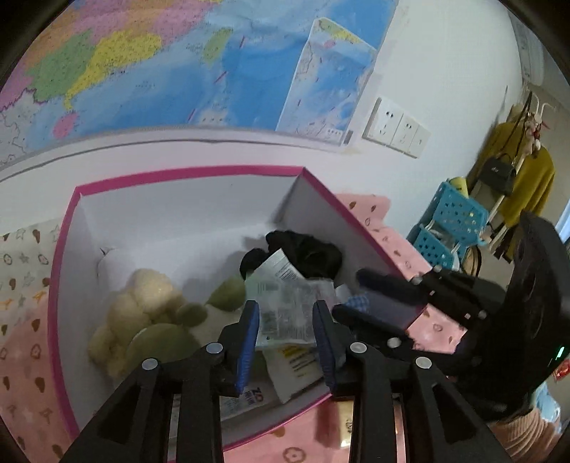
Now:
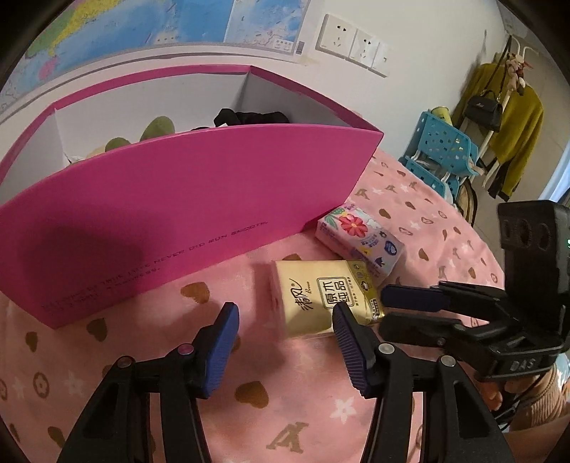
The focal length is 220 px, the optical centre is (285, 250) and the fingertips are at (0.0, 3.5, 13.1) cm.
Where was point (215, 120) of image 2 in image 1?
[267, 237]
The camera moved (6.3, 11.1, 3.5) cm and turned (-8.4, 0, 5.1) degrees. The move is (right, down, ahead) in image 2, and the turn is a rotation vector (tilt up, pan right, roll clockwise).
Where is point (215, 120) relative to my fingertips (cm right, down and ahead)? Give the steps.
Same point in image 1: (267, 237)
Lens distortion: too large to triangulate
Depth ≈ 22.6 cm
Right of the camera ≈ -8.7 cm
Down from the camera ≈ -16.0 cm
Offset = (right, down, depth) − fingertips = (-8.7, -16.0, 22.6) − (0.0, 3.5, 13.1) = (-8.7, -19.5, 9.5) cm
Would the fingertips close on that exact spot? no
